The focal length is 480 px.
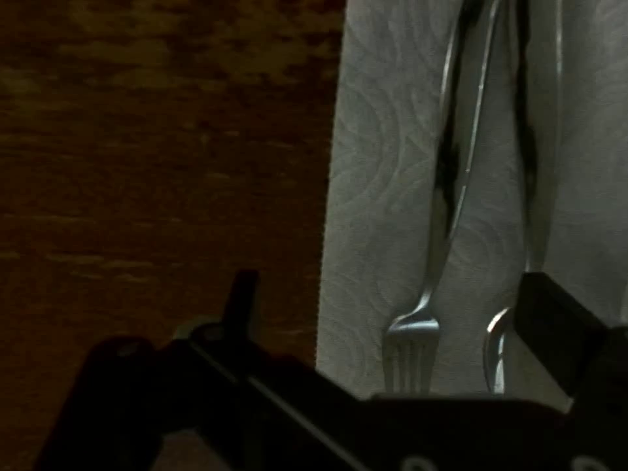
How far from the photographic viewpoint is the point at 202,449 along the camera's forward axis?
25.5 cm

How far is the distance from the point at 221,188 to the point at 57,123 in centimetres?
5.7

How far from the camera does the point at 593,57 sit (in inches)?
6.08

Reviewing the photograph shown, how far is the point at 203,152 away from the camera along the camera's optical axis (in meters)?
0.164

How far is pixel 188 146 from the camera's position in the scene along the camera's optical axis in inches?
6.42

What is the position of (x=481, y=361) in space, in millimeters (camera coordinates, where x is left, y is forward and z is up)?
(-73, 214, -55)

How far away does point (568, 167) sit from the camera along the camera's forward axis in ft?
0.574

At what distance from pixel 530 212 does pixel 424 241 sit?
40 millimetres

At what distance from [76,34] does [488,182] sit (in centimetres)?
14.4

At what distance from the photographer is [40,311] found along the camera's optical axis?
0.196 m

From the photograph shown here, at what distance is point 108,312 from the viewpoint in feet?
0.654

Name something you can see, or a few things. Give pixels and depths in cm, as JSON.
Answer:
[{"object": "dark-grey fork", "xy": [411, 347], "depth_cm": 21.4}, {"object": "spoon", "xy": [498, 350], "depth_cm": 20.8}, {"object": "white paper napkin", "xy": [371, 164], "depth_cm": 17.1}]

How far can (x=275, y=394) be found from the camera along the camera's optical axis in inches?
3.42

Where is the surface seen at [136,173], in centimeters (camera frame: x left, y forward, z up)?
(6.3, 16.7, 2.2)

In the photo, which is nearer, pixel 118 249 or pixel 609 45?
pixel 609 45

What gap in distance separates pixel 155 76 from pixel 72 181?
0.050 m

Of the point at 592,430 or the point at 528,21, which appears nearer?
the point at 592,430

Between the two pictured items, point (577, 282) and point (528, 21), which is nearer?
point (528, 21)
